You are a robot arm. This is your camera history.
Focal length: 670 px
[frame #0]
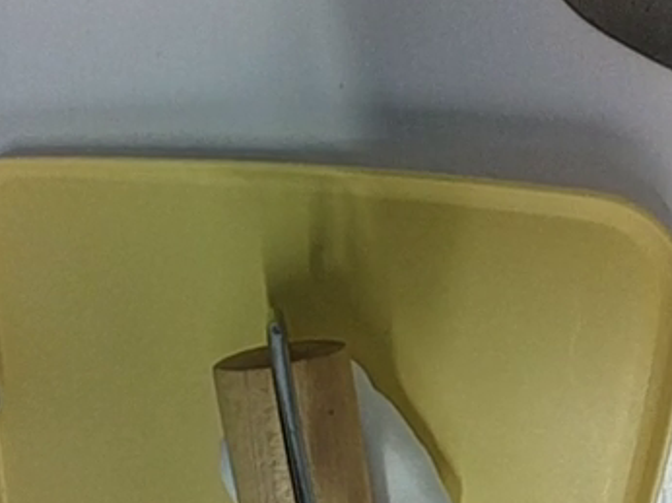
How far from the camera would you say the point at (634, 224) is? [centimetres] 18.0 centimeters
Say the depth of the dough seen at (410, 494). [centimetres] 19.5 centimeters
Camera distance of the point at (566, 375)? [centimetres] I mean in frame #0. 19.3 centimeters
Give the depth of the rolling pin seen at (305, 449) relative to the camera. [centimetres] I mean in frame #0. 16.3 centimeters
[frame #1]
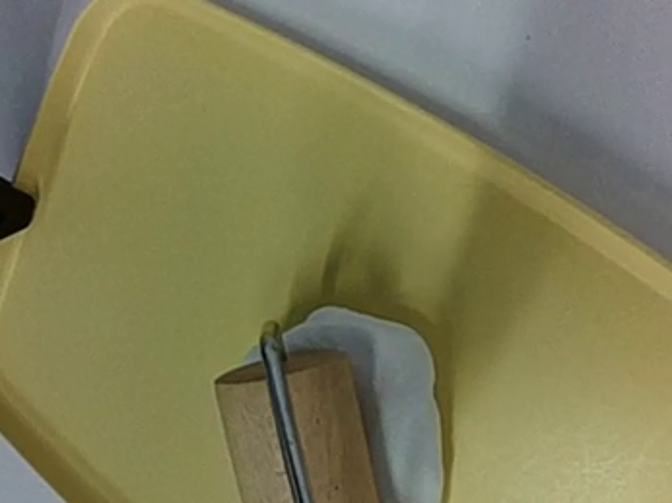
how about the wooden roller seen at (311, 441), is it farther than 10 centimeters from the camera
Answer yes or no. yes
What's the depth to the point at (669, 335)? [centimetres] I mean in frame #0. 18.0 centimeters
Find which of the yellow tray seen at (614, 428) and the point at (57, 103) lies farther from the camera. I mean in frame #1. the point at (57, 103)
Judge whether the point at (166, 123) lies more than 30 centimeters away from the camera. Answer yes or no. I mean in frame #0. no
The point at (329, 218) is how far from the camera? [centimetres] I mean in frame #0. 21.4 centimeters
